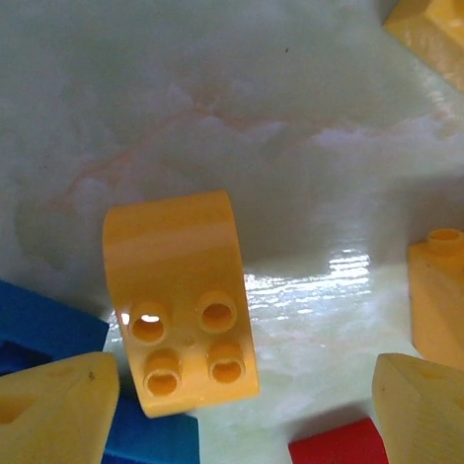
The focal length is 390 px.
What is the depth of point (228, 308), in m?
0.095
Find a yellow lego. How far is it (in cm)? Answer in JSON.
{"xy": [173, 264], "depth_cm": 9.1}
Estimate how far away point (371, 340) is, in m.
0.128
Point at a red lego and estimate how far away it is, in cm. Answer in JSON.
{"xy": [354, 443], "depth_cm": 13.1}
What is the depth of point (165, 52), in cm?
9.2
